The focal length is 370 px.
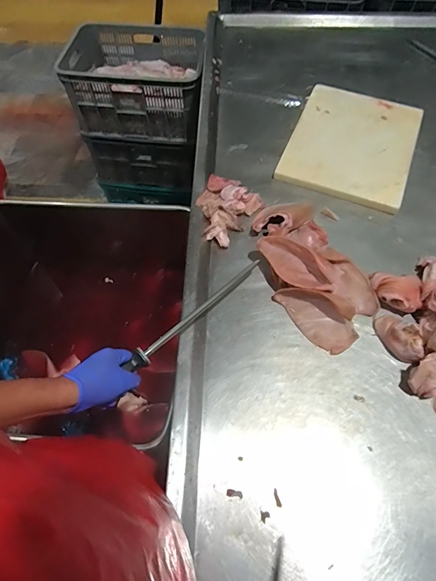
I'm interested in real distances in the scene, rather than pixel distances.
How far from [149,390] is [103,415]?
15.3 cm

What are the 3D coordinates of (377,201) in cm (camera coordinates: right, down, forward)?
(36.6, -20.5, 84.0)

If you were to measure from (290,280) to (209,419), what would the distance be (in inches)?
12.10

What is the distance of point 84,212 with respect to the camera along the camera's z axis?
1342mm

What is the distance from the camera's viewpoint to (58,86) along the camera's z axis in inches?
90.67

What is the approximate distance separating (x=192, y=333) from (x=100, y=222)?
2.830ft

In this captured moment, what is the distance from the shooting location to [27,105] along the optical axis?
7.555ft

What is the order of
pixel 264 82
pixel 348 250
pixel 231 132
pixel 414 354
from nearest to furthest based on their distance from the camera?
pixel 414 354 → pixel 348 250 → pixel 231 132 → pixel 264 82

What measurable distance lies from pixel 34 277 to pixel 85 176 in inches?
33.40

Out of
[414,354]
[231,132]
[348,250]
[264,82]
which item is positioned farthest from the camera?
[264,82]

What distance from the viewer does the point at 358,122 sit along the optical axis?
956 mm

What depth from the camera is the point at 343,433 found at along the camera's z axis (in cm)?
64.8

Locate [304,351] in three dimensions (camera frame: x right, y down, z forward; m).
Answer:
(0.169, 0.118, 0.713)

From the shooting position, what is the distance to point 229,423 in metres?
0.650

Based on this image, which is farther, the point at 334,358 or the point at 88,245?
the point at 88,245

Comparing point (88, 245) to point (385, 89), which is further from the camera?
point (88, 245)

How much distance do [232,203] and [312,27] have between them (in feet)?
2.564

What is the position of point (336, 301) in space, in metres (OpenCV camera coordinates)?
(0.228, 0.020, 0.703)

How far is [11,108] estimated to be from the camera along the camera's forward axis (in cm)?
231.6

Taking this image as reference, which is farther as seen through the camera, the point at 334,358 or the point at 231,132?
the point at 231,132

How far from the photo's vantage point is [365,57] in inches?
43.59

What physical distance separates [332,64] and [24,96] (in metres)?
2.077

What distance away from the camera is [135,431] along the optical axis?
107.3 cm
